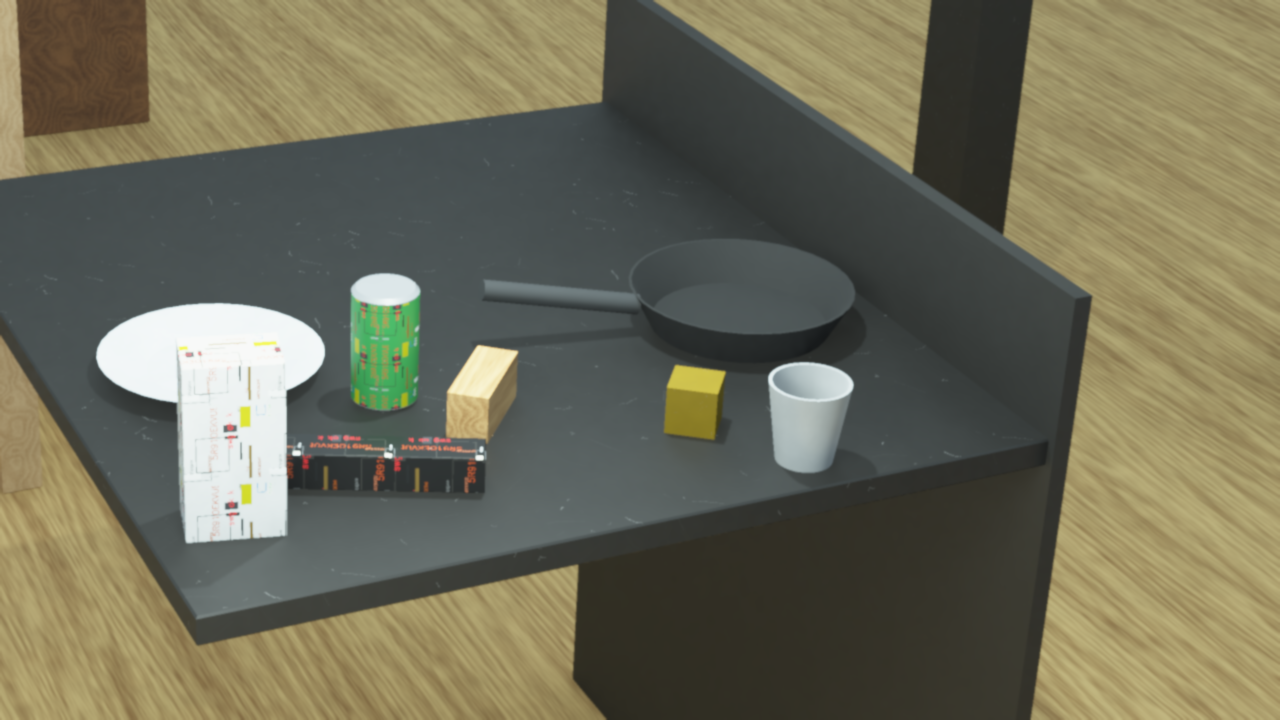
From the camera's point of view, is the surface at [527, 185] or the box at pixel [232, 436] farther away?
Answer:
The surface at [527, 185] is the more distant one.
From the camera's point of view, is the pan at pixel [716, 298] or the surface at [194, 464] farther away?
Answer:
The pan at pixel [716, 298] is the more distant one.
From the camera's point of view, is the block at pixel [482, 393] or the surface at [564, 188] farther away?
Answer:
The surface at [564, 188] is the more distant one.
From the camera's point of view, is the surface at [892, 34] or the surface at [364, 445] farther away?
Answer:
The surface at [892, 34] is the more distant one.
What's the distance to the can at pixel [384, 342] from the camera position?
Answer:
The can at pixel [384, 342] sits about 2.49 m away.
nearer the camera? the surface at [777, 322] or the surface at [275, 100]
Answer:
The surface at [777, 322] is closest.
